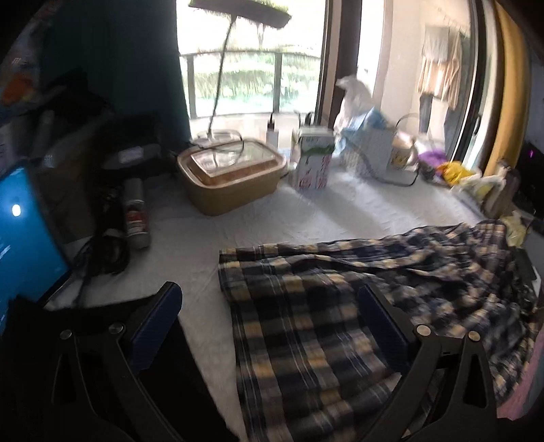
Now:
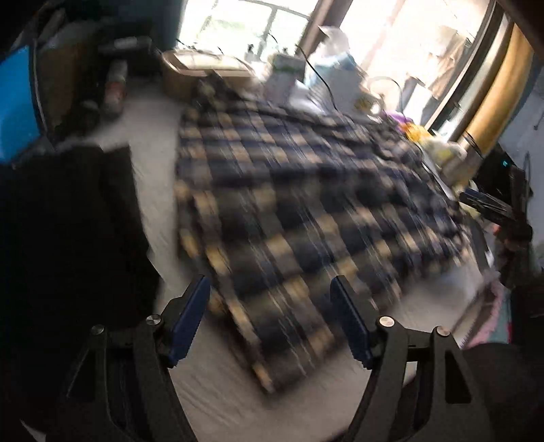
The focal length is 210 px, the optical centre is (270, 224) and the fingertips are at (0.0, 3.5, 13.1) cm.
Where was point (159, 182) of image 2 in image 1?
[213, 338]
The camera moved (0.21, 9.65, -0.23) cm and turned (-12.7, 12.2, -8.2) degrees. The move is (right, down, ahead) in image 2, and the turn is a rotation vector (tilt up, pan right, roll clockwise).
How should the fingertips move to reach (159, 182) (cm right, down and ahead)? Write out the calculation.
Same point in image 1: (213, 338)
Lens distortion: too large to triangulate
Estimated depth ≈ 17.2 cm
Right of the camera ≈ -10.4 cm
Down from the camera ≈ -3.9 cm
From the fingertips = (right, down, depth) − fingertips = (-10.4, -3.9, 17.2) − (0.0, 3.5, 13.1) = (-10.4, -7.4, 4.1) cm
Would closing now pinch that exact spot? no
